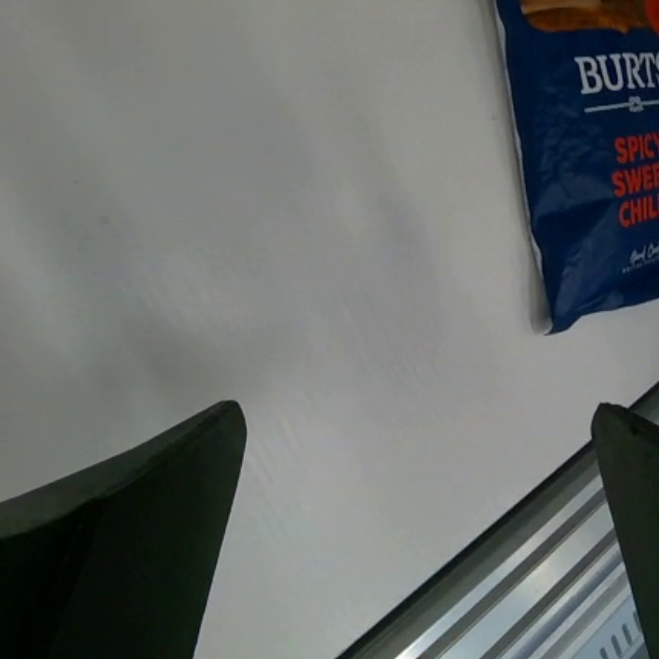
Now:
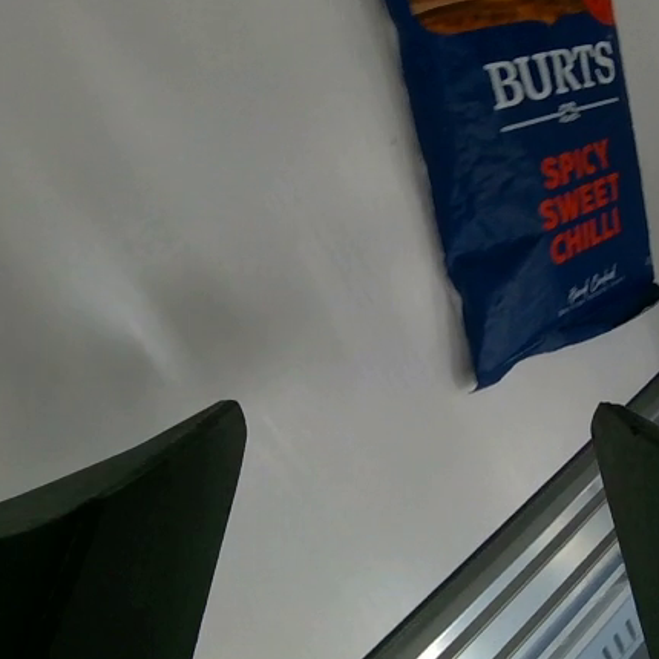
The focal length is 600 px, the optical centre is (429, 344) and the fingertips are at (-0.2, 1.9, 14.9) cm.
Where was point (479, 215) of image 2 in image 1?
[562, 180]
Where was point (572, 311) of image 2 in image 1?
[632, 272]
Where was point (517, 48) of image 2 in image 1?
[598, 48]
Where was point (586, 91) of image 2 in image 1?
[648, 90]
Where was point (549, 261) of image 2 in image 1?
[617, 223]
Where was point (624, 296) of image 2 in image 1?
out of view
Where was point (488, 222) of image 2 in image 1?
[569, 187]
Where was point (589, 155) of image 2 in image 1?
[649, 142]
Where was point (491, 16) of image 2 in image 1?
[580, 21]
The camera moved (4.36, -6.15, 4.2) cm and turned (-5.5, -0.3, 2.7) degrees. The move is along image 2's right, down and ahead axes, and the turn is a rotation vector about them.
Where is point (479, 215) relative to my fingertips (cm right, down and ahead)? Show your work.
Match in image 1: (562, 180)
Lens distortion: small
Without the rotation = (562, 180) rotated by (5.5, 0.3, -2.7) degrees = (560, 110)
Parallax in y = 110 - 215 = -105 px
Pixels from centre = 110 - 344 = -234 px
Depth = (focal length · move down - pixels from centre · move ahead) / parallax = (600 · (-6.15) - (-234) · 4.2) / (-105) = (-3690 - (-982.8)) / (-105) = -2707.2 / (-105) = 25.8 cm
Right of the camera = (x - centre x) · depth / focal length = (479 - 429) · 25.8 / 600 = 2.1 cm
Down from the camera = (y - centre y) · depth / focal length = (215 - 344) · 25.8 / 600 = -5.5 cm
From the fingertips = (right, down, depth) - fingertips = (2.1, -5.5, 25.8) - (-0.2, 1.9, 14.9) = (2.3, -7.4, 10.9) cm
Is that point where the fingertips would close? no
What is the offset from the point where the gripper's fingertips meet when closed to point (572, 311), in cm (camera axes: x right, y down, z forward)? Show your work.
Match in image 1: (632, 272)
Lens distortion: small
Without the rotation = (632, 272) rotated by (5.5, 0.3, -2.7) degrees = (634, 203)
Parallax in y = 203 - 311 = -108 px
Pixels from centre = 203 - 344 = -141 px
Depth = (focal length · move down - pixels from centre · move ahead) / parallax = (600 · (-6.15) - (-141) · 4.2) / (-108) = (-3690 - (-592.2)) / (-108) = -3097.8 / (-108) = 28.7 cm
Right of the camera = (x - centre x) · depth / focal length = (572 - 429) · 28.7 / 600 = 6.8 cm
Down from the camera = (y - centre y) · depth / focal length = (311 - 344) · 28.7 / 600 = -1.6 cm
From the fingertips = (right, down, depth) - fingertips = (6.8, -1.6, 28.7) - (-0.2, 1.9, 14.9) = (7.0, -3.5, 13.8) cm
Is that point where the fingertips would close? no
